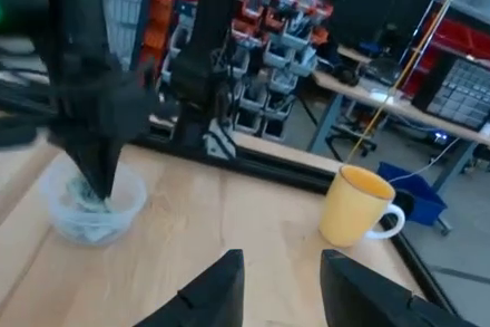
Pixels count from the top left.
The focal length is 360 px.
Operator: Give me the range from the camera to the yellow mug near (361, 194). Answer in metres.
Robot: 0.475 metres
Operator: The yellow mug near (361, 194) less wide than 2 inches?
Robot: no
